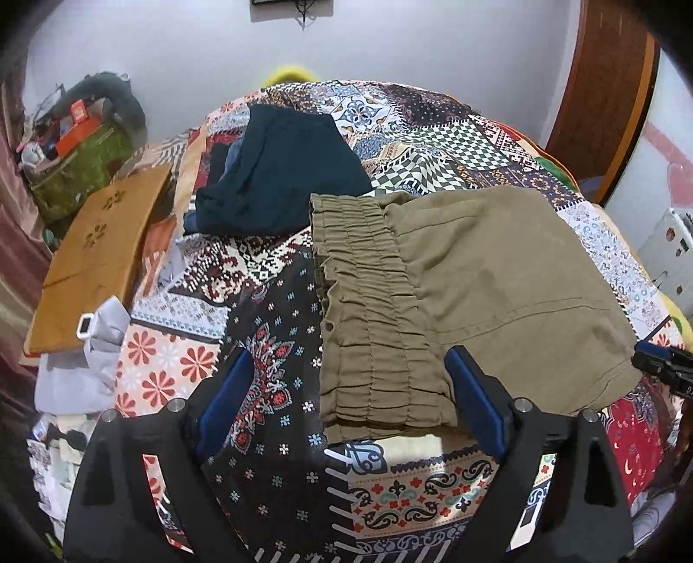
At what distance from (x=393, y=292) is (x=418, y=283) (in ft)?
0.058

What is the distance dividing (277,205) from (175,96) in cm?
137.6

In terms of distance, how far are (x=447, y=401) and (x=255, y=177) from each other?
0.374 meters

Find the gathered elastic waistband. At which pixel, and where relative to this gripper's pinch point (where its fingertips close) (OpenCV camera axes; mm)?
(372,320), offset (12, -15, -5)

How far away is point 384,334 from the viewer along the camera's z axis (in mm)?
121

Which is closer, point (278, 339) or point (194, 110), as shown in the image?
point (278, 339)

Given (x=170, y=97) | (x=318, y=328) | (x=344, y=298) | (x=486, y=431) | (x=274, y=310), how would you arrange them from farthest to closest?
(x=170, y=97)
(x=274, y=310)
(x=318, y=328)
(x=344, y=298)
(x=486, y=431)

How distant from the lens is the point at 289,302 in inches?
7.86

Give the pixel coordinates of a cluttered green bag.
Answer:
(82, 160)

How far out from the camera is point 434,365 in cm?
11.2

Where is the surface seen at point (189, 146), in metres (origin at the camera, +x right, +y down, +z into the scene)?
(-0.418, -0.352, 0.551)

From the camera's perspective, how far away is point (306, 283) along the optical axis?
8.00 inches

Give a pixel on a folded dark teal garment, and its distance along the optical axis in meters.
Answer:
(282, 173), 0.373 meters

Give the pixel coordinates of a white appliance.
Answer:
(667, 256)

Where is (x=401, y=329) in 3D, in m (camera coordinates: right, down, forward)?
(0.026, 0.024, 0.125)

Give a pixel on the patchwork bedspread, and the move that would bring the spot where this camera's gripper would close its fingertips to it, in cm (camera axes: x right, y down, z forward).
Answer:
(269, 359), offset (-5.3, 2.0, 4.0)

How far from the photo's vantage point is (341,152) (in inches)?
16.63

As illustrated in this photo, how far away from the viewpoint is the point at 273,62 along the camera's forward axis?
1010mm

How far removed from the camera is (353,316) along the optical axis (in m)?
0.125

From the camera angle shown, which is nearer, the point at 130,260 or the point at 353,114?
the point at 130,260

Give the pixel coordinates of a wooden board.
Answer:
(95, 256)

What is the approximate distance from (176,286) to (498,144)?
68.4 centimetres

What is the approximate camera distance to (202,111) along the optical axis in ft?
3.620
